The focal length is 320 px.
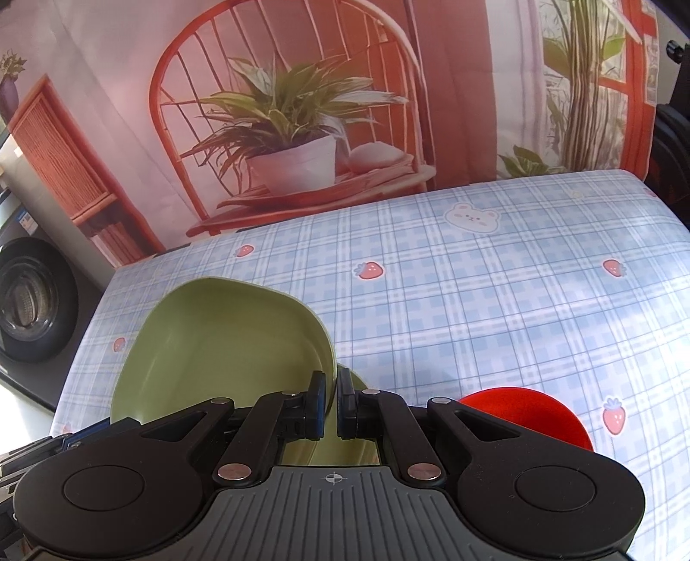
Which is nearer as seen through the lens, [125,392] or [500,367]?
[125,392]

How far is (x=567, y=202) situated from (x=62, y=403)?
0.766 metres

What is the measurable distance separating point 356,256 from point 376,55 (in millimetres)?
282

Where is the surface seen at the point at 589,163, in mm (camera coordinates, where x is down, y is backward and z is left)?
(-256, -414, -484)

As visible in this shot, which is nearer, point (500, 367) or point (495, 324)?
point (500, 367)

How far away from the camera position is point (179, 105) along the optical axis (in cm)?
37.7

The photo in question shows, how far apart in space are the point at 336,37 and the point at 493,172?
13.44 inches

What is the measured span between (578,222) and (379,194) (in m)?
0.324

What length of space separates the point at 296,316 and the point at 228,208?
451 millimetres

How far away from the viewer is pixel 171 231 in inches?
22.52

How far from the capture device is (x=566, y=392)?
19.5cm

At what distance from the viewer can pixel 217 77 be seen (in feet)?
1.151

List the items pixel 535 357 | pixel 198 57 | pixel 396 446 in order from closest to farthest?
pixel 396 446, pixel 535 357, pixel 198 57

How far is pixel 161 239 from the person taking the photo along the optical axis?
0.581 m

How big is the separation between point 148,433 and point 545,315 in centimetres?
29.4

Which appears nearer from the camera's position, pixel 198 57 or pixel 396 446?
pixel 396 446

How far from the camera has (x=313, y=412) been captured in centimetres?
9.7

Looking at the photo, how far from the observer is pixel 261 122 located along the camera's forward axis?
0.413 m

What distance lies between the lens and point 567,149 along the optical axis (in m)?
0.412

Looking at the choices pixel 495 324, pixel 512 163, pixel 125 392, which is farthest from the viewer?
pixel 512 163

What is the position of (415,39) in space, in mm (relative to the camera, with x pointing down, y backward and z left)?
(-346, -311, -112)

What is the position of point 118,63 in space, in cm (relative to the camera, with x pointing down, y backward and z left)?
(-35.3, -29.9, 31.6)

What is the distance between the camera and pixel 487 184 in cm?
37.5
